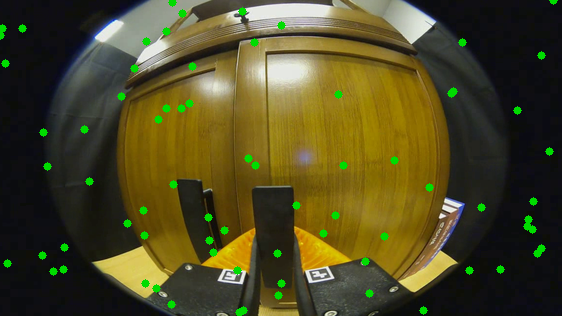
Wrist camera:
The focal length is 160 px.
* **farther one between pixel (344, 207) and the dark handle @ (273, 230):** Pixel (344, 207).
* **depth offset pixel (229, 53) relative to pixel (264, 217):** 5 cm.
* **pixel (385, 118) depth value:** 15 cm.
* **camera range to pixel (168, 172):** 17 cm.
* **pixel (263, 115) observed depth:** 15 cm.
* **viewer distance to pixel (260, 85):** 15 cm.
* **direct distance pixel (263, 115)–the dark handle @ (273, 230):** 12 cm.
